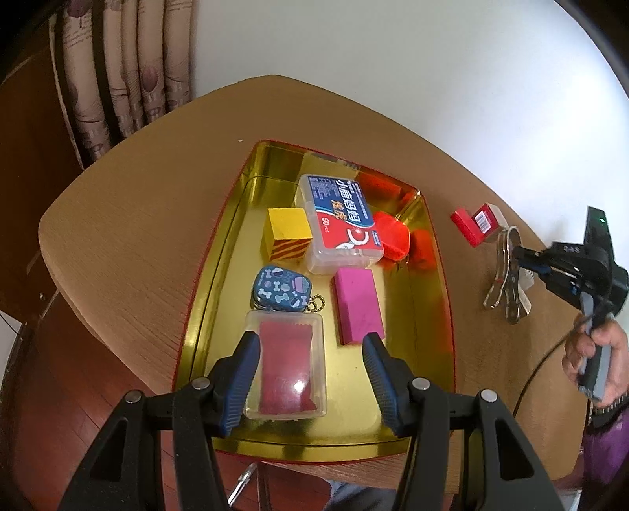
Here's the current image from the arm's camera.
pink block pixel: (358, 305)
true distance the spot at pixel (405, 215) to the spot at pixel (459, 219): 12.6 centimeters.
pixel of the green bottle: Green bottle not visible.
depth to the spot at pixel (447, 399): 6.2 centimeters.
